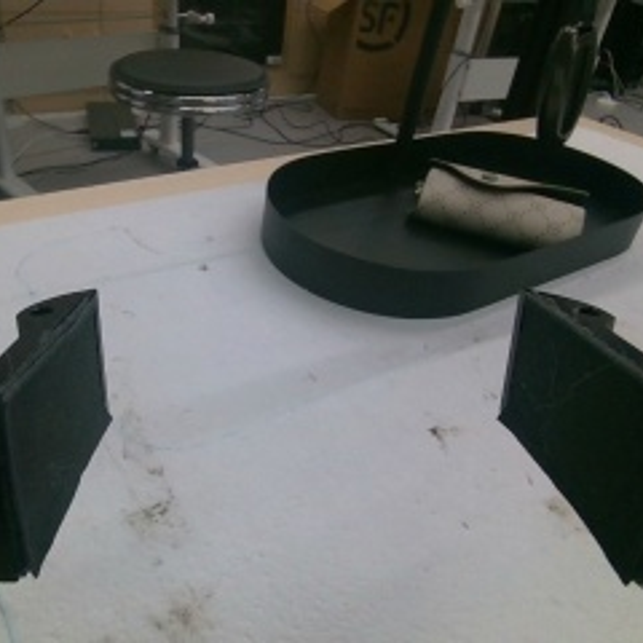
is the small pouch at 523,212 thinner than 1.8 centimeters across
No.
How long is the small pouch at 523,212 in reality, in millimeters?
101 millimeters.
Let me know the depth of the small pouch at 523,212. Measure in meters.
0.366 meters.
